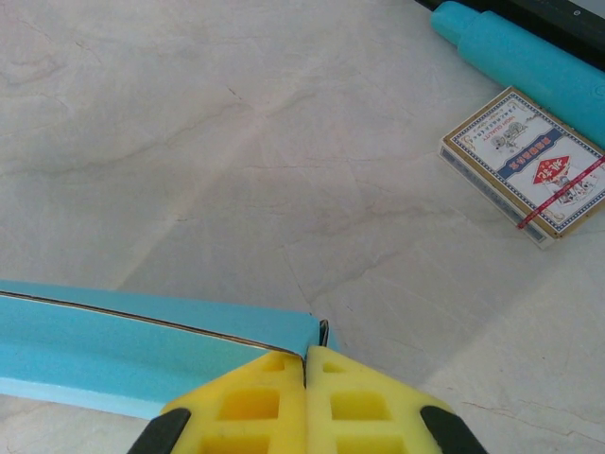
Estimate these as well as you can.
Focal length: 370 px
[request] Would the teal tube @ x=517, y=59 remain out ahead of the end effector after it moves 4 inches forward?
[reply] Yes
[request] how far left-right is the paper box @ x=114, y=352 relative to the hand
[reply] About 5.0 centimeters left.
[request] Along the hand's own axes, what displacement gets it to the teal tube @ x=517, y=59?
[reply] The gripper should go 13.5 centimeters right, 6.6 centimeters up and 18.6 centimeters forward.
